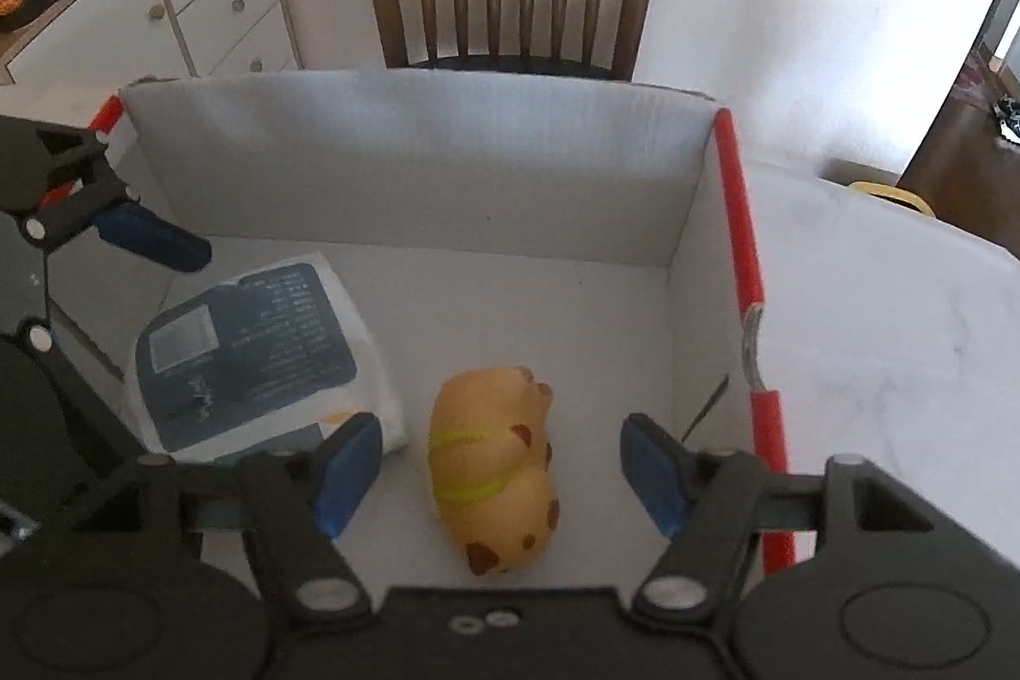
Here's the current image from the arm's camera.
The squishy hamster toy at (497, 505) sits 194 millimeters from the camera.
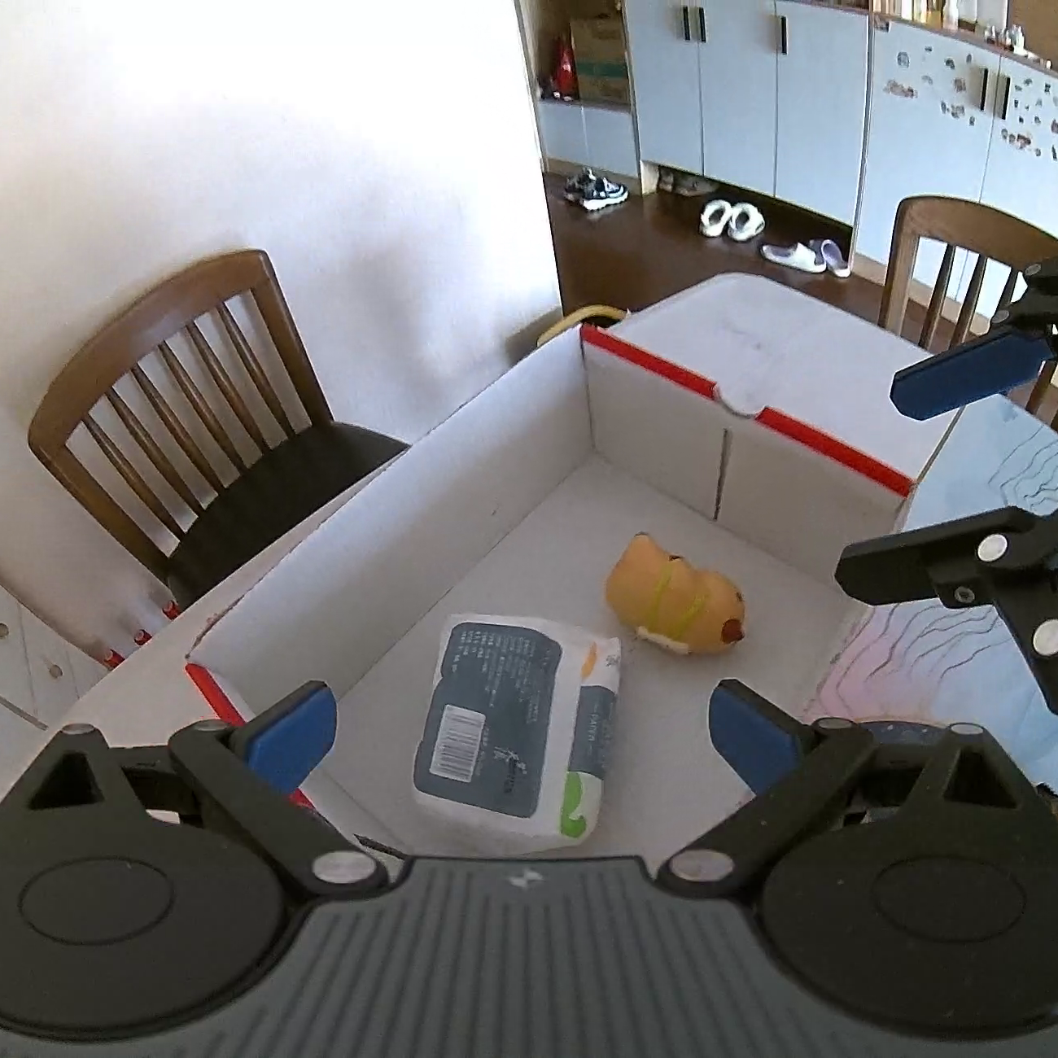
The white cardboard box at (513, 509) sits 380 millimeters from the camera.
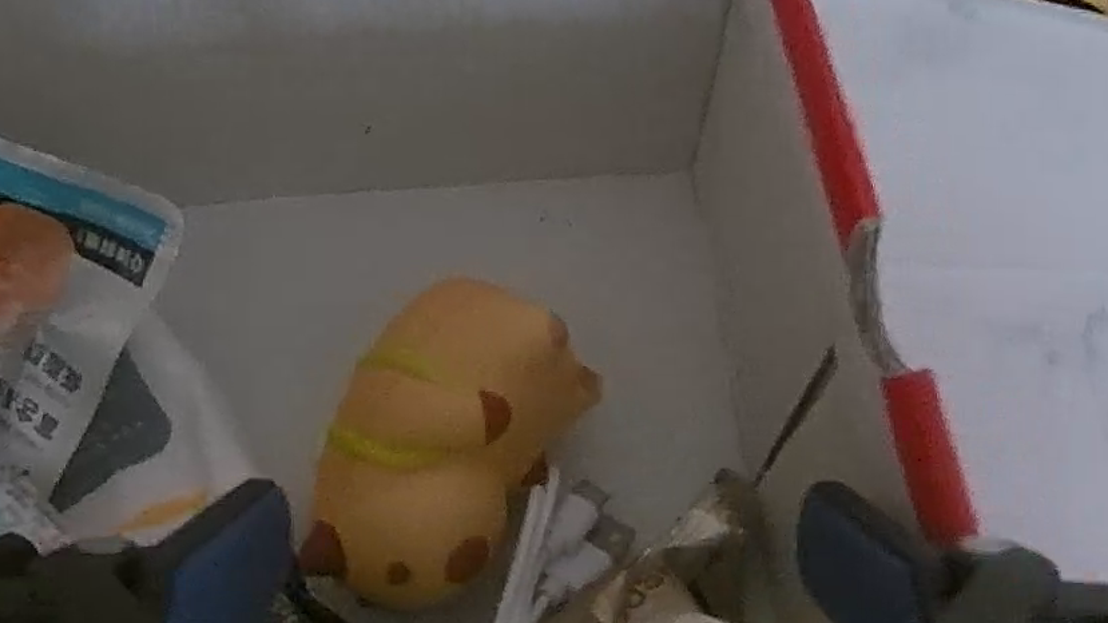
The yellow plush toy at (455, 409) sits 203 millimeters from the camera.
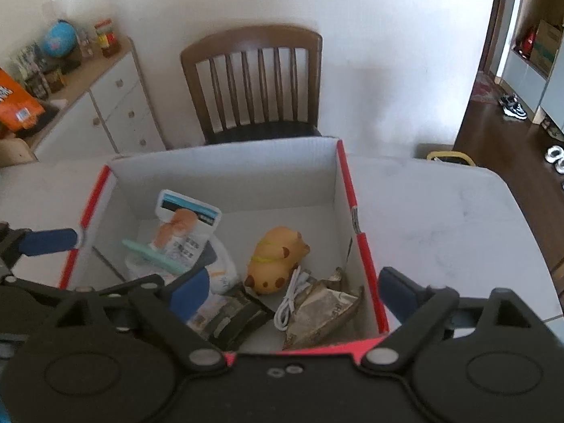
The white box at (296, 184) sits 360 millimeters from the camera.
